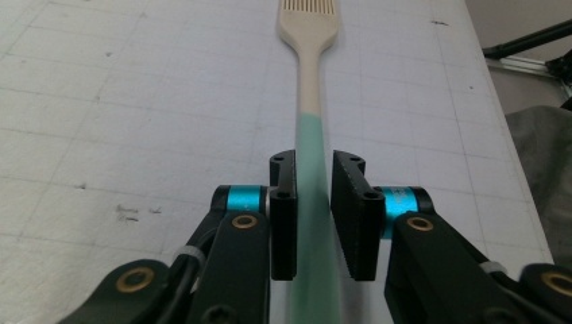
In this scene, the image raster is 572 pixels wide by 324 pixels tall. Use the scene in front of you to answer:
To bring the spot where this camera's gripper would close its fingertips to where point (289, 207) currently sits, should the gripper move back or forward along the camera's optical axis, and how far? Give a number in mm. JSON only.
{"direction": "back", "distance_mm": 42}

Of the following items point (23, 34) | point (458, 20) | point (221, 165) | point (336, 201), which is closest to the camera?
point (336, 201)

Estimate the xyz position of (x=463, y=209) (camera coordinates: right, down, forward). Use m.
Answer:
(0.075, 0.020, 0.123)

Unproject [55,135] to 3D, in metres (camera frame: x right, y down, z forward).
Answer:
(-0.094, -0.011, 0.119)

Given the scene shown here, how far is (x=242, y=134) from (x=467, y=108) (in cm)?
11.7

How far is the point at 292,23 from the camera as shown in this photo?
0.158m

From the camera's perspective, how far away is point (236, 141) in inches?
4.99

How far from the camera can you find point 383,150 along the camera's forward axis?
0.133m

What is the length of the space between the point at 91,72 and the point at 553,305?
17.3 centimetres

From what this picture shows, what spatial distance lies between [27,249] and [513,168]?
200 millimetres

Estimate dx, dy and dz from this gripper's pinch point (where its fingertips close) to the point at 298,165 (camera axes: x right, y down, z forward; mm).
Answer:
(-5, -6, -10)

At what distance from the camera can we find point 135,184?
113 millimetres

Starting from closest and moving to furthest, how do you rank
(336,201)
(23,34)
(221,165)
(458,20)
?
1. (336,201)
2. (221,165)
3. (23,34)
4. (458,20)

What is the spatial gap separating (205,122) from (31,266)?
79mm

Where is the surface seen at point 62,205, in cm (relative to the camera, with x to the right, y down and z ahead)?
(-8.2, 1.6, 10.6)

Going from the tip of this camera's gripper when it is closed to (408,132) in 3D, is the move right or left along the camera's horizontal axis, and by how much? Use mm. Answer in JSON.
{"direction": "right", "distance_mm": 49}

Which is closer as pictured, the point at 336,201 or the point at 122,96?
the point at 336,201

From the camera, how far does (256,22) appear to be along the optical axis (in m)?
0.164

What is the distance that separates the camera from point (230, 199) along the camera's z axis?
0.078 meters

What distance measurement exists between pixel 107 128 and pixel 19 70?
0.054 meters

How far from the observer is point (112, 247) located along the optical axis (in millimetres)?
101

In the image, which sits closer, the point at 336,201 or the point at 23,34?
the point at 336,201

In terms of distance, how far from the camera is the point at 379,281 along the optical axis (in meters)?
0.097

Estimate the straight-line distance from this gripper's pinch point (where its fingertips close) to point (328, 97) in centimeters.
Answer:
5.1

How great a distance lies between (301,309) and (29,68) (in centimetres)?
15.7

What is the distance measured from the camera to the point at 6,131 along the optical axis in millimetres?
117
